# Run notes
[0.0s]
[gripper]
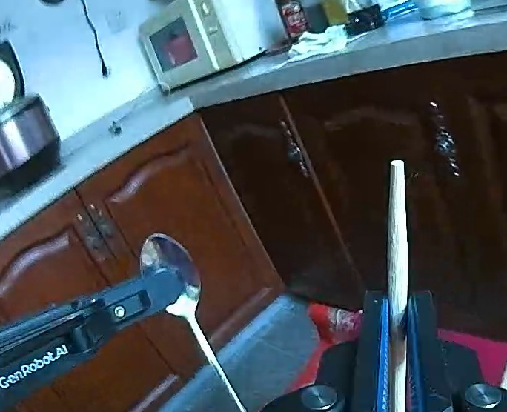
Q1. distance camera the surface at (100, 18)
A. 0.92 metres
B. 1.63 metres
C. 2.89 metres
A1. B

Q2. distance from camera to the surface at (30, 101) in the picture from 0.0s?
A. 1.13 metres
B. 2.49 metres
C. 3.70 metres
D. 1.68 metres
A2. A

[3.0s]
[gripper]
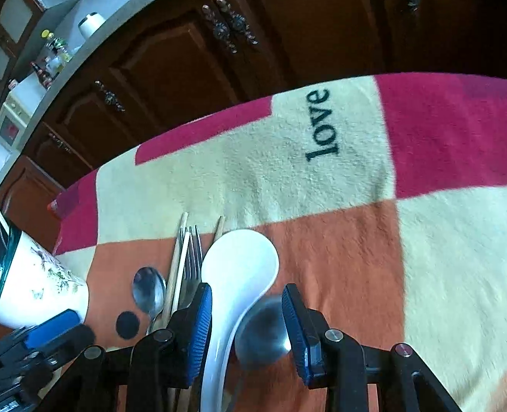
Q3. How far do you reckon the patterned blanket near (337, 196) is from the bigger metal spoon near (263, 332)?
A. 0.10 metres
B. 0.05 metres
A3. A

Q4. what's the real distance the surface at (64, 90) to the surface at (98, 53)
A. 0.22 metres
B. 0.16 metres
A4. A

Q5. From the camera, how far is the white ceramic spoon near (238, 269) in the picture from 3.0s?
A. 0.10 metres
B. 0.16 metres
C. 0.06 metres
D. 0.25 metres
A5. B

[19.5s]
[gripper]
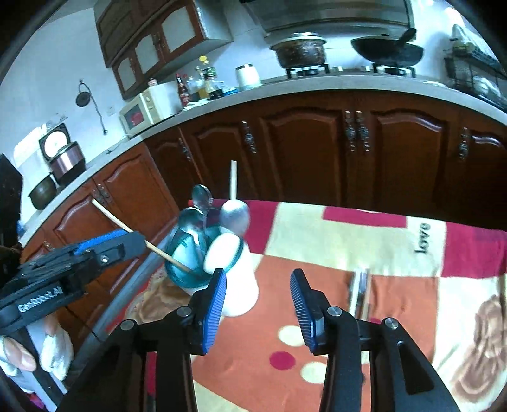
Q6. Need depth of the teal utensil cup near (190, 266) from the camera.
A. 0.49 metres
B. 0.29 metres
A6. B

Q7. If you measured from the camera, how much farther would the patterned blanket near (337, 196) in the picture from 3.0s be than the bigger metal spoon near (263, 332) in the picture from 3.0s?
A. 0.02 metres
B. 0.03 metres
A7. B

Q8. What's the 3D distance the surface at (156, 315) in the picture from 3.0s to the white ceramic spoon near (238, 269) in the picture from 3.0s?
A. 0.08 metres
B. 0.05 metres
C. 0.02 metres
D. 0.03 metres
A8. A

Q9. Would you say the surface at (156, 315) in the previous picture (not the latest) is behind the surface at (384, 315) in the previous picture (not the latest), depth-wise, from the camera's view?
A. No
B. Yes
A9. B

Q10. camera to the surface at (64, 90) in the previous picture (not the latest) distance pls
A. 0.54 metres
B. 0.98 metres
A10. A

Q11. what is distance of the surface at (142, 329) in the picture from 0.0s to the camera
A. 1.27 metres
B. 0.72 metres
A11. A

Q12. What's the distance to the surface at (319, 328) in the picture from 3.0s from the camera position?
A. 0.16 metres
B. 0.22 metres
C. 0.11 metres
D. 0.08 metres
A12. D

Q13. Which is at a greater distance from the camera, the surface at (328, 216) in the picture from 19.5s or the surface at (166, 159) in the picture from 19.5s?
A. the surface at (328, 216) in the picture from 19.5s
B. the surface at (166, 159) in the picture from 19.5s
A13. B

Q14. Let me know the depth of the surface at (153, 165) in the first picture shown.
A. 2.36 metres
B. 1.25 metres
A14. B

